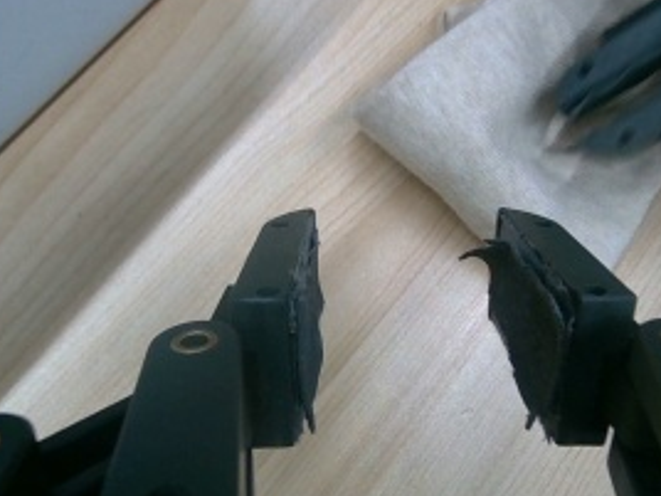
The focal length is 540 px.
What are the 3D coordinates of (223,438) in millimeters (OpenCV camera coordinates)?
(-11, 20, 58)

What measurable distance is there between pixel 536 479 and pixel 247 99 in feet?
0.464

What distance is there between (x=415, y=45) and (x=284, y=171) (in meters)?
0.060

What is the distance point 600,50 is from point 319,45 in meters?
0.082

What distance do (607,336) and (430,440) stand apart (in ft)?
0.288

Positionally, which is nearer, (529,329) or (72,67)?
(529,329)

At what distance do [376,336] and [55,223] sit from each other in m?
0.094

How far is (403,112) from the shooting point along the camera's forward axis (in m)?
0.136

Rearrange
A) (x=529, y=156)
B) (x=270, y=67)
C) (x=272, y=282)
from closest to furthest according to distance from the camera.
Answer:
1. (x=272, y=282)
2. (x=529, y=156)
3. (x=270, y=67)

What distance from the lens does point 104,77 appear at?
0.161 m

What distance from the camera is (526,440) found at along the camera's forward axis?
153mm

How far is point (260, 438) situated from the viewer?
8.3cm

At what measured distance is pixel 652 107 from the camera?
12.5cm

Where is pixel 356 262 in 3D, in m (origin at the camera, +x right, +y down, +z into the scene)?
(0.008, 0.004, 0.158)

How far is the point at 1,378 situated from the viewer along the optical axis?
0.143 meters

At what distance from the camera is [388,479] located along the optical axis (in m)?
0.147

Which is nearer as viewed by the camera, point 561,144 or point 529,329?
point 529,329

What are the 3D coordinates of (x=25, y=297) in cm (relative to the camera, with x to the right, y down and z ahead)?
(-8.1, 1.3, 14.7)

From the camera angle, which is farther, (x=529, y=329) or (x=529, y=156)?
(x=529, y=156)

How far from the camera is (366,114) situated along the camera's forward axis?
5.60 inches

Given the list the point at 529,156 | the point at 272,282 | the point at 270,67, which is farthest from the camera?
the point at 270,67

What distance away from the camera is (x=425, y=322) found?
0.514 feet

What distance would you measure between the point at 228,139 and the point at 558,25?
9.8 cm
